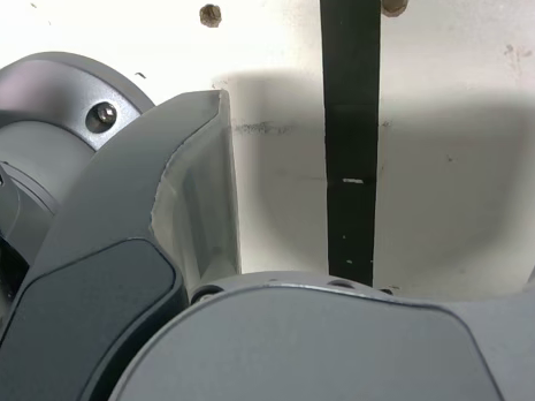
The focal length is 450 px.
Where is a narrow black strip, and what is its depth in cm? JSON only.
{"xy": [351, 125], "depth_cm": 17.3}
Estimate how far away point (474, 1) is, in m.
0.141
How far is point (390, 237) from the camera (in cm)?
19.3
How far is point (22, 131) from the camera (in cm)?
17.9
